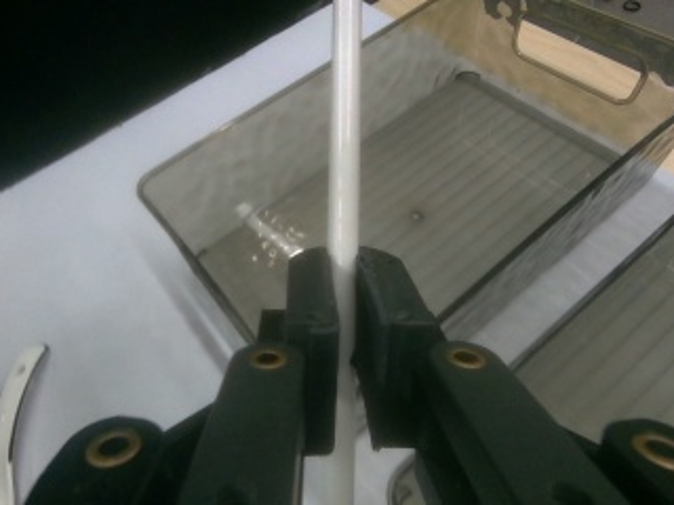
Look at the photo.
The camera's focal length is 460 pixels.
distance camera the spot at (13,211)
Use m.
0.326 m or so.
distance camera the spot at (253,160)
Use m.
0.274 m or so.
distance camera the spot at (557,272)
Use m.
0.266 m or so.
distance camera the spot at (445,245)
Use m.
0.279 m or so.
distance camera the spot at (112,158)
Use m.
0.347 m or so.
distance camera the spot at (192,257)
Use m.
0.198 m or so.
